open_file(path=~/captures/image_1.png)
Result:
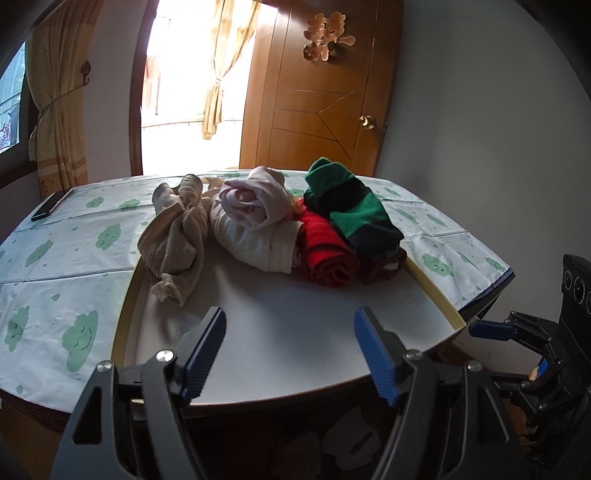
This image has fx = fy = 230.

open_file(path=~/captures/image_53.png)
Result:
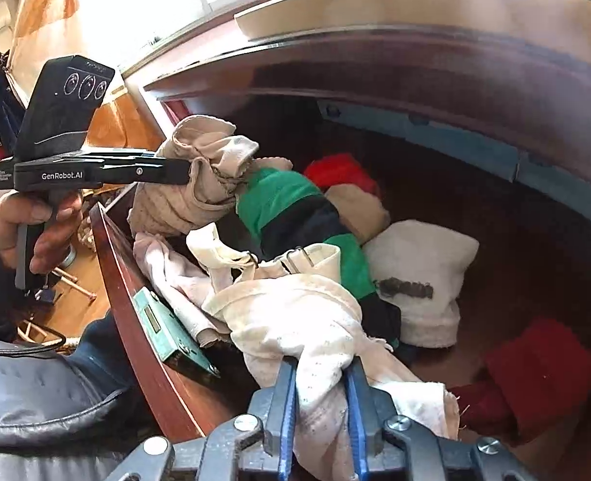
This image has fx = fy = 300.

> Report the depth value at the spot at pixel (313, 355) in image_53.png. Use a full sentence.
Looking through the camera, the spot at pixel (313, 355) in image_53.png is about 108 millimeters away.
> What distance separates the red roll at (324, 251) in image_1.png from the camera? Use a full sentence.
The estimated depth of the red roll at (324, 251) in image_1.png from the camera is 219 millimeters.
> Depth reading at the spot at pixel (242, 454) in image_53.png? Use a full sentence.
The camera is separated from the spot at pixel (242, 454) in image_53.png by 69 millimeters.
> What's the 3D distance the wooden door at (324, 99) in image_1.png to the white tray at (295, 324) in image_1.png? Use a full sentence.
The distance separating the wooden door at (324, 99) in image_1.png and the white tray at (295, 324) in image_1.png is roughly 1133 millimeters.
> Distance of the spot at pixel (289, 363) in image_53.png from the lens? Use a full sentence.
Seen from the camera, the spot at pixel (289, 363) in image_53.png lies at a depth of 112 millimeters.
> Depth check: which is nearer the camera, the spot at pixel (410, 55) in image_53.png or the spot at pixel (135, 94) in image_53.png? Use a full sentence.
For the spot at pixel (410, 55) in image_53.png versus the spot at pixel (135, 94) in image_53.png, closer to the camera is the spot at pixel (410, 55) in image_53.png.
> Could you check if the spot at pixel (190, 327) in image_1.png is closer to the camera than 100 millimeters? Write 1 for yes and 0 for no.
0
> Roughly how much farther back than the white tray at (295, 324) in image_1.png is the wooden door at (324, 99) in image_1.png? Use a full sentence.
Seen from the camera, the wooden door at (324, 99) in image_1.png lies further off than the white tray at (295, 324) in image_1.png by about 738 millimeters.
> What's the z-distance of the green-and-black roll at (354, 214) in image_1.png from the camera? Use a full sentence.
The green-and-black roll at (354, 214) in image_1.png is at a depth of 233 millimeters.
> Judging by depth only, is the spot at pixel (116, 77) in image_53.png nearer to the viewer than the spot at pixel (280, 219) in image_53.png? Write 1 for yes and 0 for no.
0
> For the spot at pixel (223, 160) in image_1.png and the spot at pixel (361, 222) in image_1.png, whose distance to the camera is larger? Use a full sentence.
Of the pair the spot at pixel (223, 160) in image_1.png and the spot at pixel (361, 222) in image_1.png, the one farther out is the spot at pixel (223, 160) in image_1.png.
